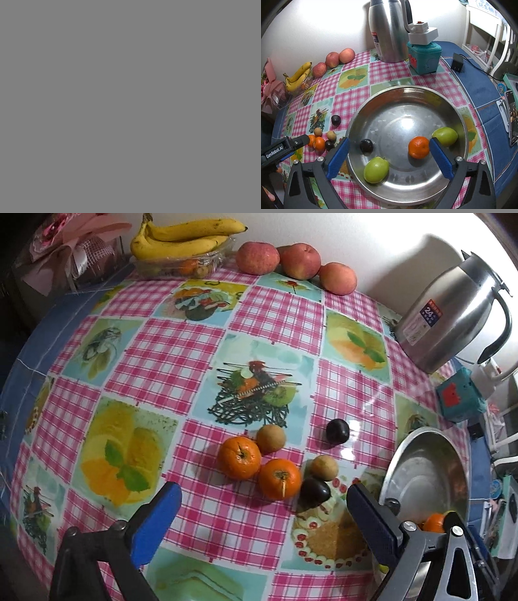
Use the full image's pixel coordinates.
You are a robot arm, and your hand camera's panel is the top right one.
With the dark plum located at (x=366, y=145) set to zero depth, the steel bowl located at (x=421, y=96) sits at 1.2 inches.
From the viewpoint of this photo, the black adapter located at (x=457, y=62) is 8.9 inches away.
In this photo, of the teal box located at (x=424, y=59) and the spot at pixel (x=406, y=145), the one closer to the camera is the spot at pixel (x=406, y=145).
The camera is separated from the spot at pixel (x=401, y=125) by 8.0 inches.
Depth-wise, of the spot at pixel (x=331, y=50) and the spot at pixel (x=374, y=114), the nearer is the spot at pixel (x=374, y=114).
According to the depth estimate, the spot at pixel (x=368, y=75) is 11.7 inches from the camera.
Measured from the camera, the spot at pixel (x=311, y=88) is 13.8 inches away.
